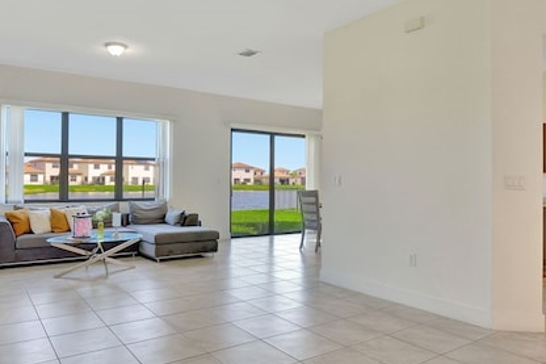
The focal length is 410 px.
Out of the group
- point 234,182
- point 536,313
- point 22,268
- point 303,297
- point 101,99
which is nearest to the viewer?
point 536,313

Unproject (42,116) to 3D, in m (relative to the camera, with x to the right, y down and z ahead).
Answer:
(-3.64, -1.03, 6.22)

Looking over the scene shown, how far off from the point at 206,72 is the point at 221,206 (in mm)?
2776

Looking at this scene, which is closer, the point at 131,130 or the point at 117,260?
the point at 117,260

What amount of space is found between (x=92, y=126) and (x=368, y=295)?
515 centimetres

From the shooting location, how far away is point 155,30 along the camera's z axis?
4627 mm

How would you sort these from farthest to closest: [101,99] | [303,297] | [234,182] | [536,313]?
[234,182], [101,99], [303,297], [536,313]

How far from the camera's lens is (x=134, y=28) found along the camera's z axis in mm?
4539

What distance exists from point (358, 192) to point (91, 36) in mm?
3578

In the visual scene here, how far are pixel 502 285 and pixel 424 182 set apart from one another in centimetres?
103

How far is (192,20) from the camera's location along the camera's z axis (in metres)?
4.34

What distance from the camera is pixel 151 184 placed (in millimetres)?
7396

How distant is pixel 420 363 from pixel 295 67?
15.0 ft

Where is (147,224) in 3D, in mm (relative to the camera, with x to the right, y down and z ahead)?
(-2123, 710, 6743)

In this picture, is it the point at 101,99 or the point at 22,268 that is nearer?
the point at 22,268

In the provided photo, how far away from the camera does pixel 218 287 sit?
446 centimetres

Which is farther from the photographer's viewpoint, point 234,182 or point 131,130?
point 234,182

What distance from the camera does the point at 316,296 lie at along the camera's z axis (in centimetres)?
418

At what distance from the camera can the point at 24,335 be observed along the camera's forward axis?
2.91m

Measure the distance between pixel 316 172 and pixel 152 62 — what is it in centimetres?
500

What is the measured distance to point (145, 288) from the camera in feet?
14.1

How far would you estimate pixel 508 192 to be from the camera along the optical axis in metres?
3.36

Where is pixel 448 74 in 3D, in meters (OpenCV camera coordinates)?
(1.49, -0.92, 3.66)
